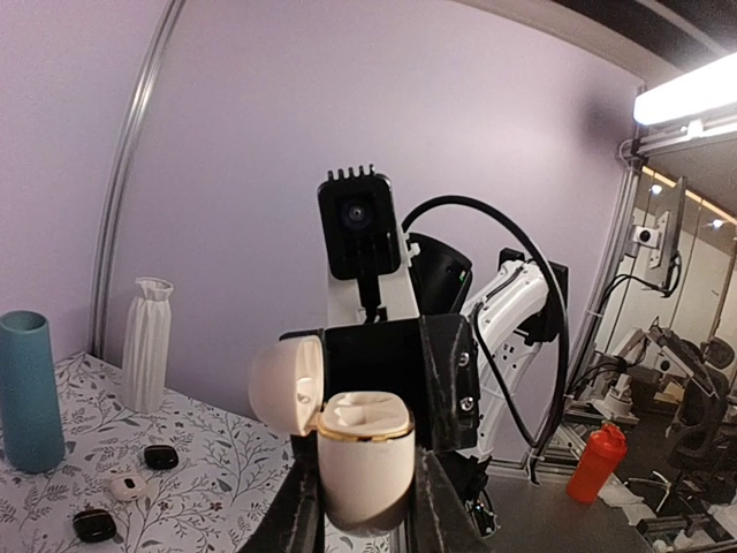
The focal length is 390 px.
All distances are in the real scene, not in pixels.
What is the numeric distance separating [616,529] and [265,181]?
98.3 centimetres

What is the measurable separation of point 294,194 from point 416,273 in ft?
1.64

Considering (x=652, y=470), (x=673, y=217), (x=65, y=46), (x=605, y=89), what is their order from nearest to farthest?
(x=65, y=46) < (x=673, y=217) < (x=605, y=89) < (x=652, y=470)

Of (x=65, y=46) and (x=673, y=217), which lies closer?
(x=65, y=46)

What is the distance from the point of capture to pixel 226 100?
2.286 ft

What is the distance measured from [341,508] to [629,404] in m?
1.47

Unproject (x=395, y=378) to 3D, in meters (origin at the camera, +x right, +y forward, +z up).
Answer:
(0.015, 0.189, -0.053)

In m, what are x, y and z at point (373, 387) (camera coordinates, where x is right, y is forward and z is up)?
(0.004, 0.190, -0.058)

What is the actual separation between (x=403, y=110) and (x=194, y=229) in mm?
468

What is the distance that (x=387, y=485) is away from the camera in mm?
75

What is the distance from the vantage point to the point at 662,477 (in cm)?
197.3

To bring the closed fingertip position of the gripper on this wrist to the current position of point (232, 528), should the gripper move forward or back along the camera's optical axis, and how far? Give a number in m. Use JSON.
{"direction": "forward", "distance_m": 0.336}

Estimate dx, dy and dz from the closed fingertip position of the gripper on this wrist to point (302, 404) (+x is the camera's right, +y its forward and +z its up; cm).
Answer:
(-1.7, 0.5, 1.7)

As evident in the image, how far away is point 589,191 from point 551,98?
201 millimetres

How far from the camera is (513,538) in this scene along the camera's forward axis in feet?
1.72

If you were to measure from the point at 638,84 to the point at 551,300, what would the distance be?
60.9 cm

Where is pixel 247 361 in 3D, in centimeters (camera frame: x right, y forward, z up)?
(-23.8, 75.7, -18.2)

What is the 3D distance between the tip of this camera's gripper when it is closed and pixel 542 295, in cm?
41.4

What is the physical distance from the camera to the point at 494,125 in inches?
26.86

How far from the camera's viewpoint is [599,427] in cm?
108.3

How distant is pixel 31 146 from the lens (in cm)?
45.2

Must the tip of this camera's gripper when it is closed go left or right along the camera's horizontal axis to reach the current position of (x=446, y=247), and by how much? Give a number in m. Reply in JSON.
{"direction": "right", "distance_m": 0.057}

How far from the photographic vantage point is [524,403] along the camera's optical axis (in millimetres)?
765

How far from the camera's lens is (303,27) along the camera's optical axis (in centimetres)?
67.2

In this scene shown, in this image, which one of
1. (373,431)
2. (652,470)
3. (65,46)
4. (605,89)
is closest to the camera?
(373,431)

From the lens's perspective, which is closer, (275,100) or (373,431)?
(373,431)

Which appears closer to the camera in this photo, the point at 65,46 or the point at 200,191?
the point at 65,46
